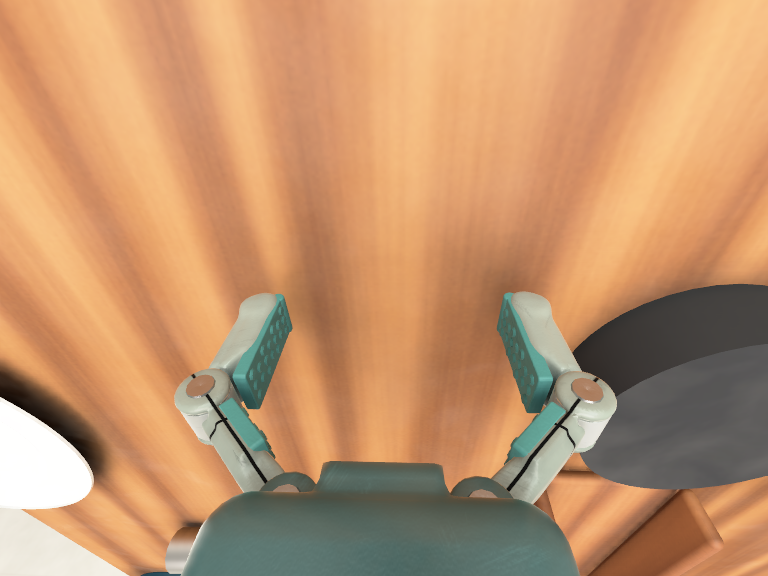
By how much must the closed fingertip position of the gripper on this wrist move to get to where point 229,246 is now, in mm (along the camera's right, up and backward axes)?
(-59, 22, -9)

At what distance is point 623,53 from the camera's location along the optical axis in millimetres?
88

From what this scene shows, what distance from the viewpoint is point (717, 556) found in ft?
0.962

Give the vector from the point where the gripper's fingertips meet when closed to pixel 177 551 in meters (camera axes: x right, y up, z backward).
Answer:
(-0.168, -0.203, -0.165)

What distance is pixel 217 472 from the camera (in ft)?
0.794

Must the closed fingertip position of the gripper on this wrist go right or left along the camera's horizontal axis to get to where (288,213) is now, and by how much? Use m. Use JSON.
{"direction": "left", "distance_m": 0.035}

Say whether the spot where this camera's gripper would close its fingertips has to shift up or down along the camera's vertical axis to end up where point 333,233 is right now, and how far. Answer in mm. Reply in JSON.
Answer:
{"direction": "up", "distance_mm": 26}

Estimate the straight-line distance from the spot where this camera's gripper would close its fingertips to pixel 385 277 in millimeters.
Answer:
18

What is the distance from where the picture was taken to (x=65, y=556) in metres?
1.304

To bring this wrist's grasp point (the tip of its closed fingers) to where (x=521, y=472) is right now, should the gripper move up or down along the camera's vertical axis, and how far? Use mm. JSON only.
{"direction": "down", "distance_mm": 30}

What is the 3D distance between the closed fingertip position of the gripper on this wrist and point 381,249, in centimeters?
2.2

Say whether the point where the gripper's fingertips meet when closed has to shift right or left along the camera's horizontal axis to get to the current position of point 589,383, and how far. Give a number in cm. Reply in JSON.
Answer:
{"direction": "right", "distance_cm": 4.5}

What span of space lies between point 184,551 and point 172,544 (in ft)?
0.044

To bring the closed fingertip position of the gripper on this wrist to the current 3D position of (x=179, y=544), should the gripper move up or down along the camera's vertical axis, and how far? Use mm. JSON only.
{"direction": "down", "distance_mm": 200}

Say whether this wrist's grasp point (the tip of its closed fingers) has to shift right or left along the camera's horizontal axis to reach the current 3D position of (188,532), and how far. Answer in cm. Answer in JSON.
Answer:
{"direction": "left", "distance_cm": 16.5}

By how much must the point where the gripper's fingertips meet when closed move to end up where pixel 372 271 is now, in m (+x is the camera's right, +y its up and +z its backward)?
(-0.007, 0.013, -0.013)

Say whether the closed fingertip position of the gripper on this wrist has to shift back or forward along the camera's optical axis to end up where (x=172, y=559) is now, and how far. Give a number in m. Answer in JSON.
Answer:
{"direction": "forward", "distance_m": 0.163}

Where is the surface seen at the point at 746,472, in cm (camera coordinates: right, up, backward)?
(15.7, -8.0, -15.4)

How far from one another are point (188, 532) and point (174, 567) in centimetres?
2.3

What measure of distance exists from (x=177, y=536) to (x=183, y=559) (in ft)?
0.063
